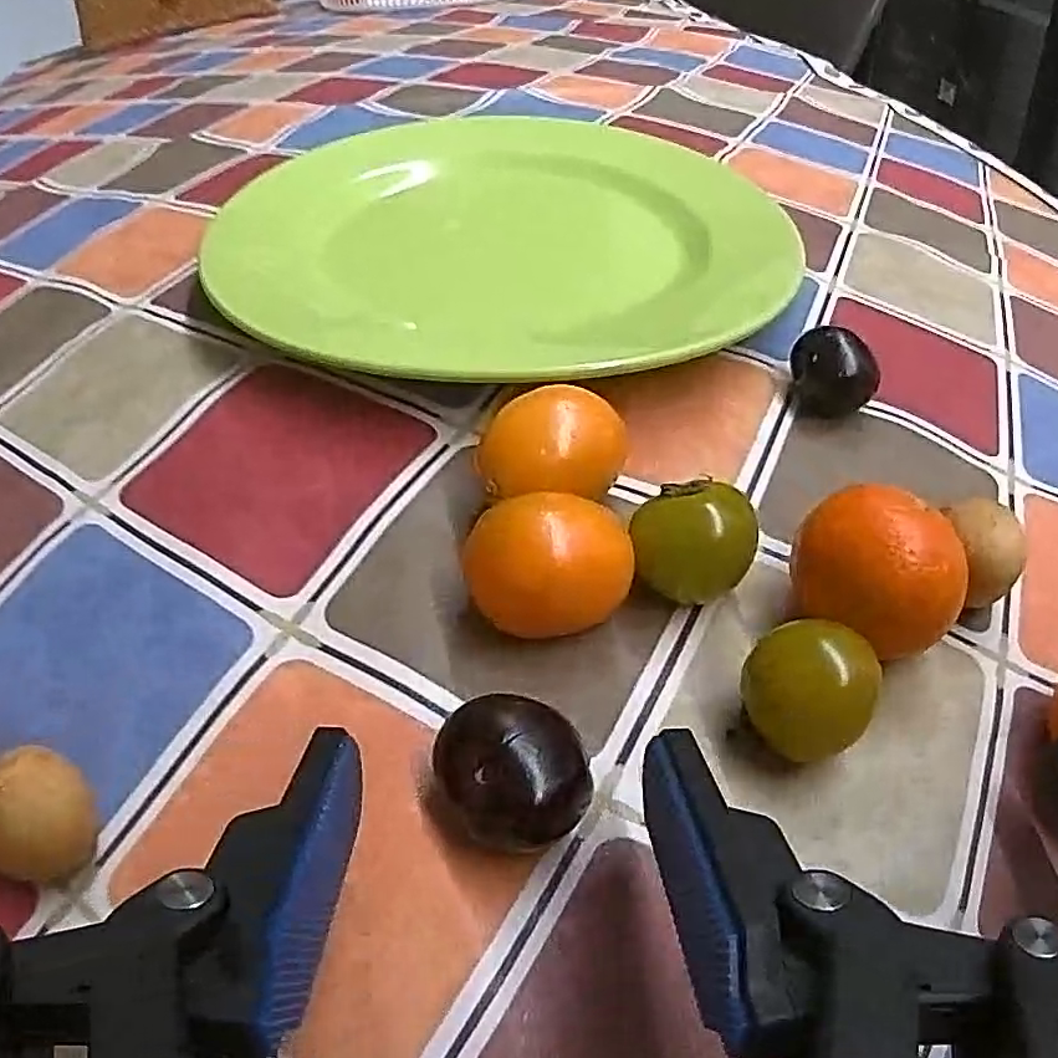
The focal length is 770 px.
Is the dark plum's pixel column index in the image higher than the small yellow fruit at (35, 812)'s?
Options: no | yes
yes
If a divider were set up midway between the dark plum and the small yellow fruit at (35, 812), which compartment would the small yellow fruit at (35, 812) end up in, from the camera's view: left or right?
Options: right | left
left
